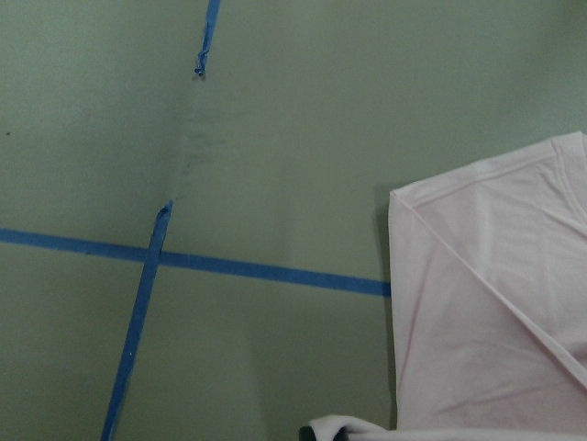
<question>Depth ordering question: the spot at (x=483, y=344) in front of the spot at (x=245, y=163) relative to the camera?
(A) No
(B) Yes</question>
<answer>B</answer>
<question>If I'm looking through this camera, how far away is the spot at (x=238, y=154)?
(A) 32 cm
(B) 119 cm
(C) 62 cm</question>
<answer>A</answer>
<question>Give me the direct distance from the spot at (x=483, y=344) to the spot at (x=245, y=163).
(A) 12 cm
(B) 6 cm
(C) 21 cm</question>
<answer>C</answer>
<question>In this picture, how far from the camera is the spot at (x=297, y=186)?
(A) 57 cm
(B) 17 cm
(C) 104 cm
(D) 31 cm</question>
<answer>D</answer>
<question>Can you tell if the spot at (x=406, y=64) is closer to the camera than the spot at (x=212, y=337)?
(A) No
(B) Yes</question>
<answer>A</answer>
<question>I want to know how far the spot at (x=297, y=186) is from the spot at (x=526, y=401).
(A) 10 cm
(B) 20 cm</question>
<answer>B</answer>
